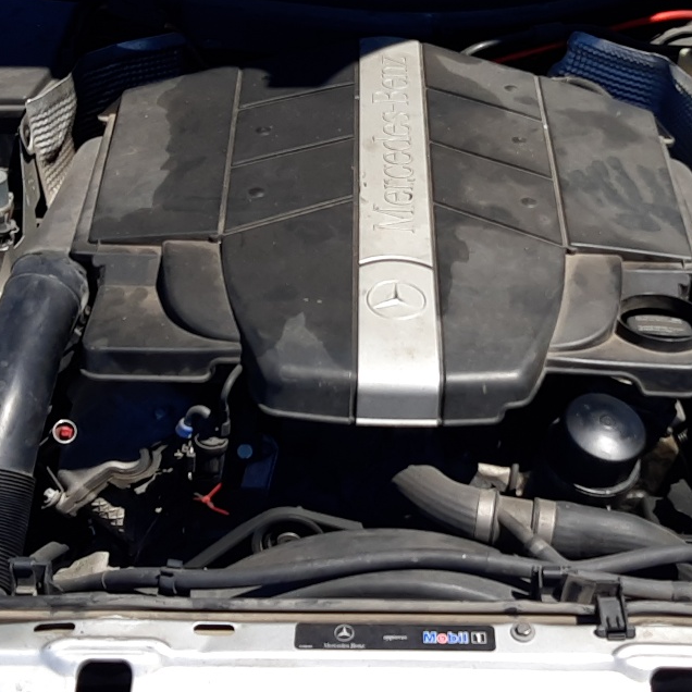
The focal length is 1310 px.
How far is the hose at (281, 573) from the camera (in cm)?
102.0
